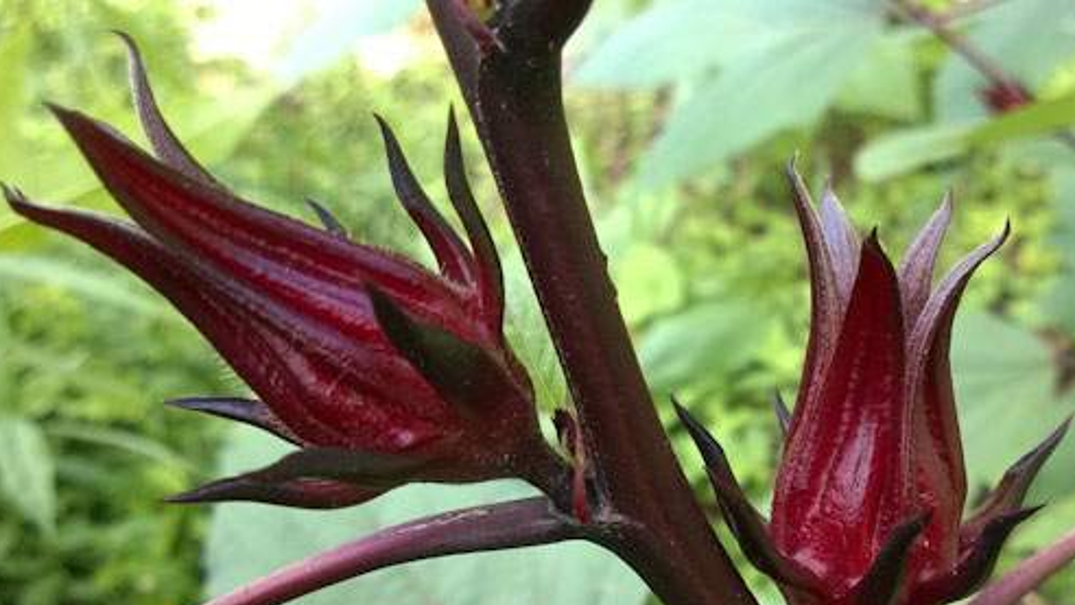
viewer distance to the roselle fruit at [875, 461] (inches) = 7.6
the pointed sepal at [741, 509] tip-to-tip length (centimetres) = 2.1
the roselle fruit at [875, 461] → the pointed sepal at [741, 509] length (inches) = 0.7
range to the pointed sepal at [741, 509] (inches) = 7.1
